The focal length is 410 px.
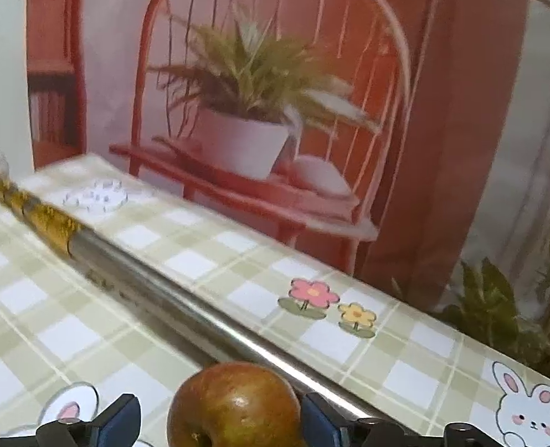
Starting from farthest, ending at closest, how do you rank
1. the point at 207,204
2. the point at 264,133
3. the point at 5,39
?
the point at 5,39 > the point at 207,204 > the point at 264,133

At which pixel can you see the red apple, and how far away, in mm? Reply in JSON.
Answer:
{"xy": [237, 430], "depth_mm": 145}

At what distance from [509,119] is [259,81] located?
316 mm

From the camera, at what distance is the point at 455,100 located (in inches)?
17.10

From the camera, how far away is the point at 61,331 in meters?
0.244

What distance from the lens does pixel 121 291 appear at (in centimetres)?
28.2

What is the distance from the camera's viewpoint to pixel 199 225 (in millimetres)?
408

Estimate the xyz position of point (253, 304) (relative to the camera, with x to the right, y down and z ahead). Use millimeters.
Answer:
(-16, 60, 307)

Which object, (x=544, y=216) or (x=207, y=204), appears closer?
(x=544, y=216)

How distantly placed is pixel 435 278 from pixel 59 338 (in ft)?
1.483

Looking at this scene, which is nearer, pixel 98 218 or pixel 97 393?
pixel 97 393

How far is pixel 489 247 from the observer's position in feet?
1.541

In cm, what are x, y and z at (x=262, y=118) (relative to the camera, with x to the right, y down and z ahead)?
(-1.4, -14.4, 55.4)

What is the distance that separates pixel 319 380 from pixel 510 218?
365 mm

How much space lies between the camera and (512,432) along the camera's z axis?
22.6cm

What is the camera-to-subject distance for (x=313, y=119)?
1.718ft

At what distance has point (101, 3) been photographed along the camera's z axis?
0.584 meters

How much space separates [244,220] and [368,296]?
0.316 m
